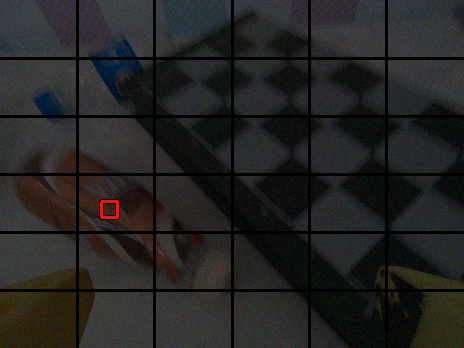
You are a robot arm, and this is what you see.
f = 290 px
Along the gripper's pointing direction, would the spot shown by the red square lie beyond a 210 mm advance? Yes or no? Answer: no
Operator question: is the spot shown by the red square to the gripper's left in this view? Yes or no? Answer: yes
